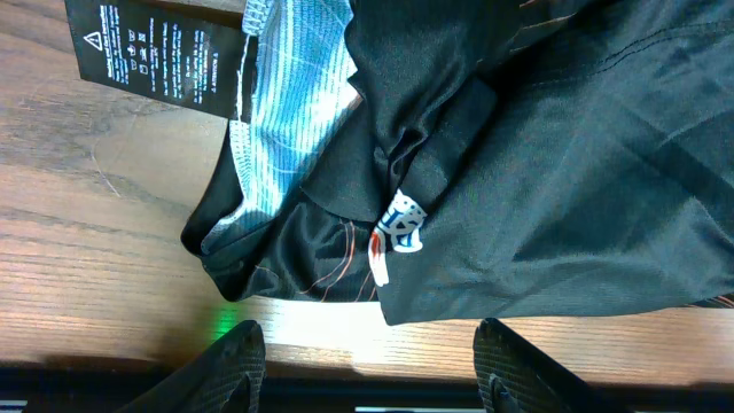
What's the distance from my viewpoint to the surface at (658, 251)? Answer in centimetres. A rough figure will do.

~16 cm

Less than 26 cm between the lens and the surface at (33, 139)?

yes

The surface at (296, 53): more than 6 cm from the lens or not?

yes

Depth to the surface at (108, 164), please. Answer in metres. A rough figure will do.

~0.15 m

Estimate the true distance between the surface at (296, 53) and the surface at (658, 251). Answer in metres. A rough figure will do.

~0.17 m

